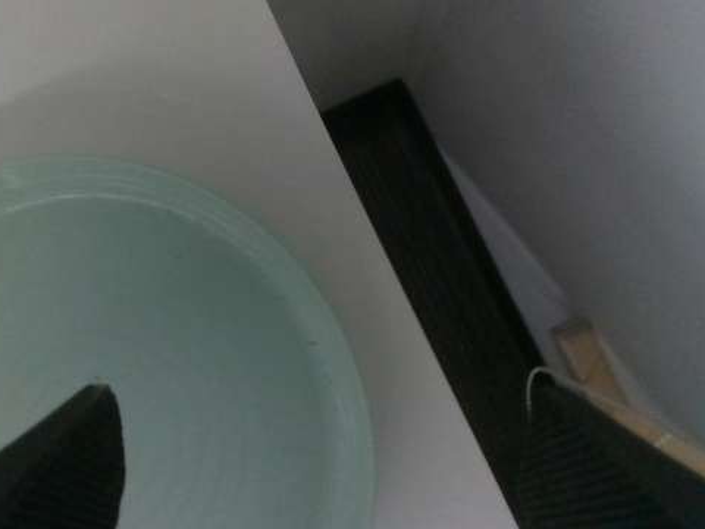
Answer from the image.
distance, fingertips to the green bowl @ (94, 353): 122 mm
